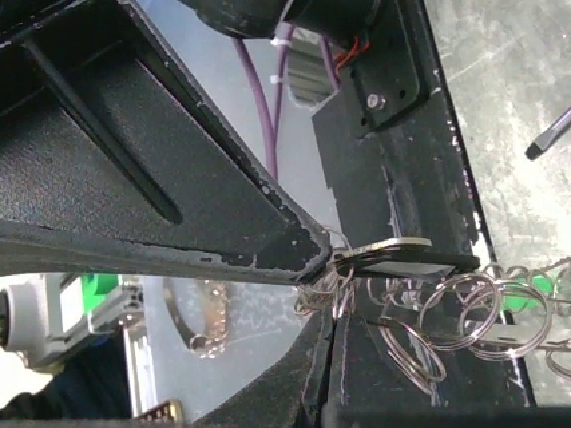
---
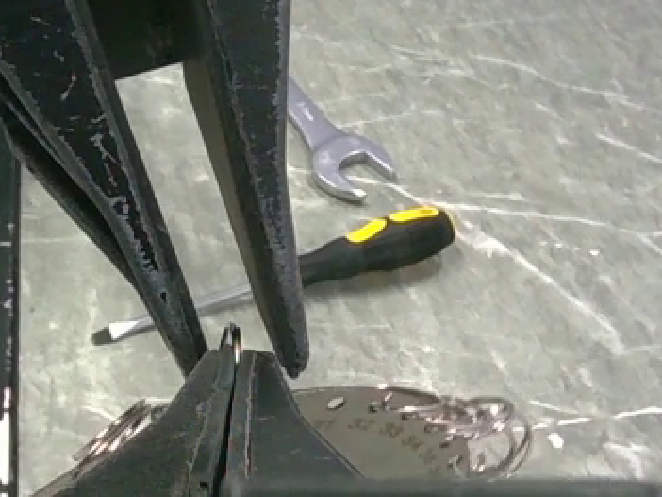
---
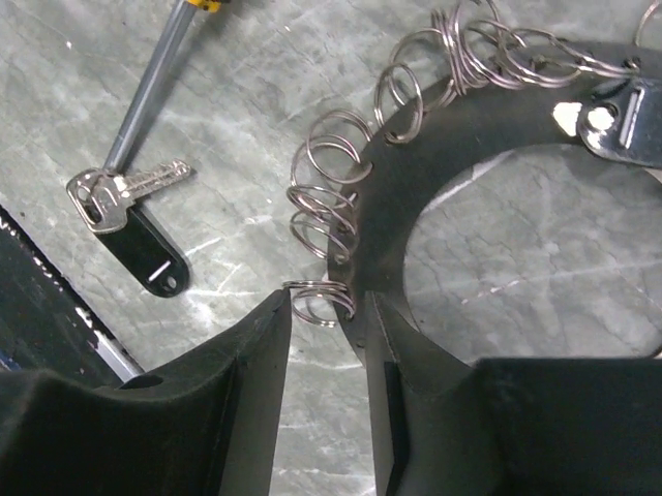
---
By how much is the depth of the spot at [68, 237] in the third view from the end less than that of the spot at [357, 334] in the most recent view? 3.8 centimetres
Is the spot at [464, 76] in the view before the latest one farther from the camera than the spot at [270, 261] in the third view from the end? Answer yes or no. yes
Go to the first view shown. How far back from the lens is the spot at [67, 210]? 13.6 centimetres
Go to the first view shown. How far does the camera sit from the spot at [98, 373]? 103.6 centimetres
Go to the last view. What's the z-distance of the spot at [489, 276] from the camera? 14.8 centimetres
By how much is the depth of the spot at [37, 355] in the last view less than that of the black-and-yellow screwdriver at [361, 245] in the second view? 21.1 centimetres
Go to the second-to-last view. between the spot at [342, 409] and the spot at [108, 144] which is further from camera the spot at [342, 409]
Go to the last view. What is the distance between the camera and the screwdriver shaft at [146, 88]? 15.1 centimetres
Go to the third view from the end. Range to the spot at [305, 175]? 48.6 centimetres
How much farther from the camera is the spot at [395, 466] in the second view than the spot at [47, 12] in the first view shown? 24.9 centimetres
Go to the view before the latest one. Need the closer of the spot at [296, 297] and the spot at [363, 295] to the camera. the spot at [296, 297]
